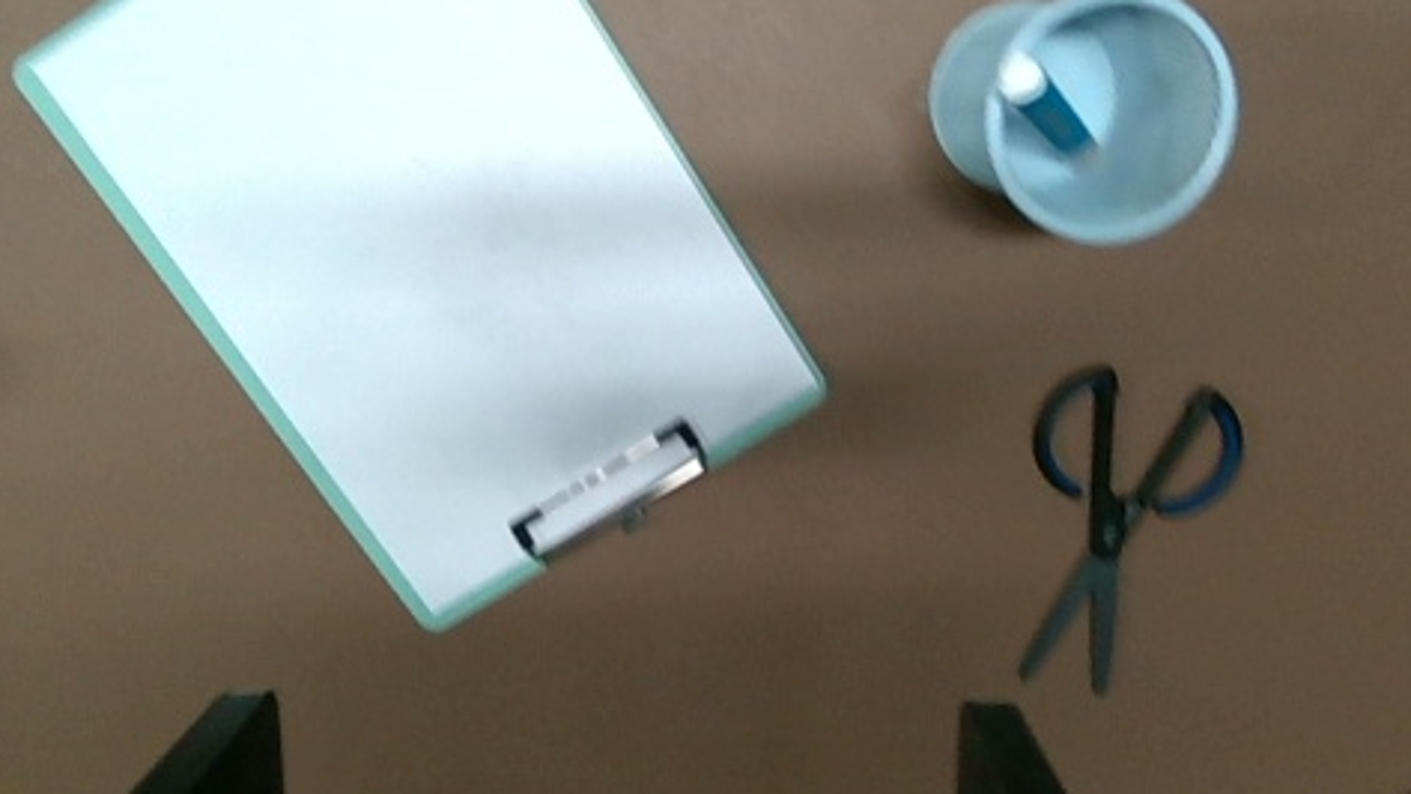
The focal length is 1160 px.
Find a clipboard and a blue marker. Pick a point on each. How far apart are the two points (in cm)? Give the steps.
Clipboard: at (362, 123), depth ≈ 49.2 cm
Blue marker: at (1027, 82), depth ≈ 38.4 cm
Offset in the image plane ≈ 25.4 cm
Depth offset = 49.2 − 38.4 = 10.8 cm
Total distance = √(offset in the image plane² + depth offset²) = √(25.4² + 10.8²) = 27.6 cm
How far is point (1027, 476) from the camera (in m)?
0.538
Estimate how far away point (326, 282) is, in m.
0.506
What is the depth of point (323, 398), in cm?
51.7
